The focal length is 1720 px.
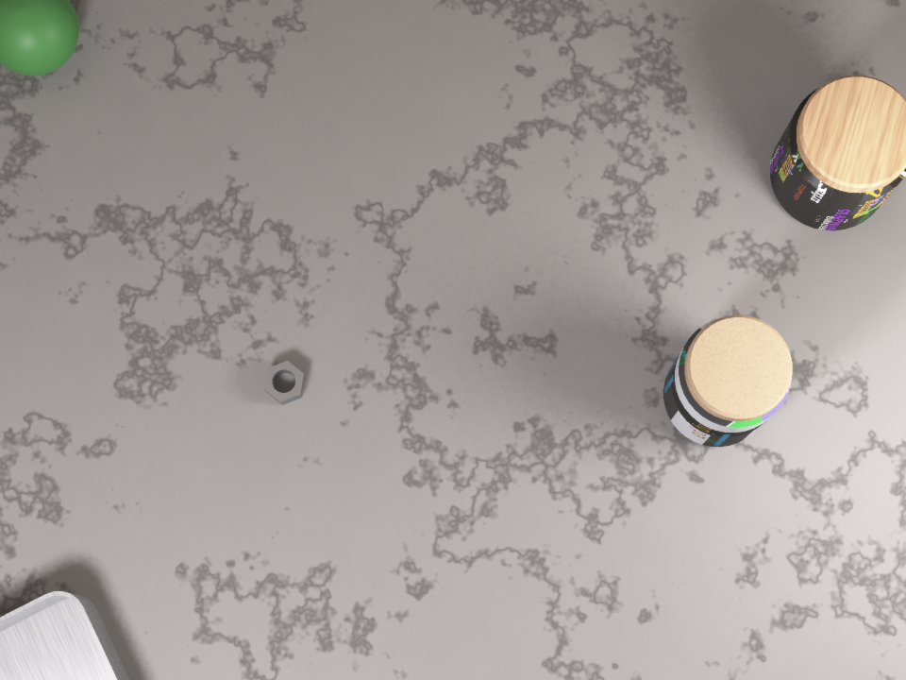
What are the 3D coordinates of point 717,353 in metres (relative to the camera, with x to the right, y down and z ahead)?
(0.168, 0.009, 1.088)

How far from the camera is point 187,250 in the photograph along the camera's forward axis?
4.017 feet

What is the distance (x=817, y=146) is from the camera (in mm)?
1128

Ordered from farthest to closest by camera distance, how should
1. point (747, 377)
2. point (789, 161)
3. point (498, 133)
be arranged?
1. point (498, 133)
2. point (789, 161)
3. point (747, 377)

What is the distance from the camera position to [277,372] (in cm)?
119.6

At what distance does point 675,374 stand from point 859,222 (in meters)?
0.19

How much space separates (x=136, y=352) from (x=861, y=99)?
1.724ft

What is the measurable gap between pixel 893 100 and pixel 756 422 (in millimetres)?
234

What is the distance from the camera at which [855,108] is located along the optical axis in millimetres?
1133

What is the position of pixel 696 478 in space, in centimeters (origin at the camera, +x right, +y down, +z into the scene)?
(16.9, 9.6, 118.9)

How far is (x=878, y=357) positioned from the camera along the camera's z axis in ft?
3.95

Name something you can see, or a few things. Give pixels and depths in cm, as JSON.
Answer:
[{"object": "jar", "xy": [841, 153], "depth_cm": 112.7}, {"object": "ball", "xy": [37, 35], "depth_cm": 119.4}]

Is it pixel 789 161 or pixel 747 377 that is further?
pixel 789 161

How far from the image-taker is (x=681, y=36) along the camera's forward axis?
125.3cm

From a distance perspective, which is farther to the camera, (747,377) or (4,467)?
(4,467)

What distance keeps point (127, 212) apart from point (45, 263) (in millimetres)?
68

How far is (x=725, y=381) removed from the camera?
1085 mm

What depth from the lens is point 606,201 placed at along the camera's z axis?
1228mm
